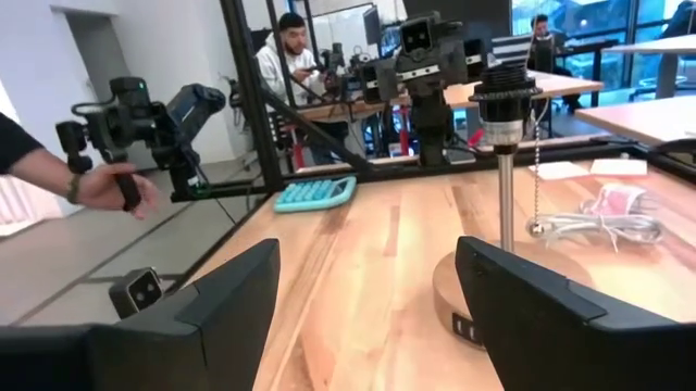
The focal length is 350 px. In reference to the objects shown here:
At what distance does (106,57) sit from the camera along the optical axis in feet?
13.529

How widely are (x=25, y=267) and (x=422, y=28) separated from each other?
3242 millimetres

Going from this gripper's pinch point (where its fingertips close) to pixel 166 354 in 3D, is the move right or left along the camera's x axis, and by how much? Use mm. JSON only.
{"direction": "left", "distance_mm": 36}

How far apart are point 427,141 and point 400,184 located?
10.6 centimetres

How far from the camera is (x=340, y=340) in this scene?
34.0 centimetres

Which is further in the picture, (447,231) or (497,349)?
(447,231)

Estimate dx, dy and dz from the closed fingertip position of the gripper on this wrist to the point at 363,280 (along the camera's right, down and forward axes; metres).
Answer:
(0.011, 0.084, 0.317)

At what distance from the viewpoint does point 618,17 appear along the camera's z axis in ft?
12.388

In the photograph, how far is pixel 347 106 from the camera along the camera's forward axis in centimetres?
246.4

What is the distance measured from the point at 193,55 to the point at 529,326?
4799 mm

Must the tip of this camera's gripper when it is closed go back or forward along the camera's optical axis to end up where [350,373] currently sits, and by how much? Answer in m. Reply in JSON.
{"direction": "forward", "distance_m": 0.193}

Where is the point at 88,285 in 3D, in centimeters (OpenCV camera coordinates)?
(-158.9, 55.4, 216.8)

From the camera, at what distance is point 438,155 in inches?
29.28

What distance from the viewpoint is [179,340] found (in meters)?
0.054

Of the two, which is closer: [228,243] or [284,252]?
[284,252]

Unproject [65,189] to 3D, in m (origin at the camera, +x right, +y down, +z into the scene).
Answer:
(-0.441, -0.009, 0.553)

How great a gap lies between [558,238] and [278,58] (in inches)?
98.94

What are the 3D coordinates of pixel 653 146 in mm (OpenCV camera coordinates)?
(561, -90, 641)

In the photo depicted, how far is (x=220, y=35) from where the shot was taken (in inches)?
172.01

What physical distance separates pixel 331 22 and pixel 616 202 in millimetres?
4306

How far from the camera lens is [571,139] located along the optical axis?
2.622 feet

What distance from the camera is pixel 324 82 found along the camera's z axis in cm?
255.4

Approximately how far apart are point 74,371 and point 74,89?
4834 mm

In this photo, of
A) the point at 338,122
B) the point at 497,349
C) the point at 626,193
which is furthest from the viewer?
the point at 338,122

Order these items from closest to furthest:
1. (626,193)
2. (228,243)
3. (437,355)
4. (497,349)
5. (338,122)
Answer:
(497,349)
(437,355)
(626,193)
(228,243)
(338,122)

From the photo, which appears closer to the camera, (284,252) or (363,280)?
(363,280)

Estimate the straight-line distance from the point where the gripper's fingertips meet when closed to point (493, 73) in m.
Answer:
0.223
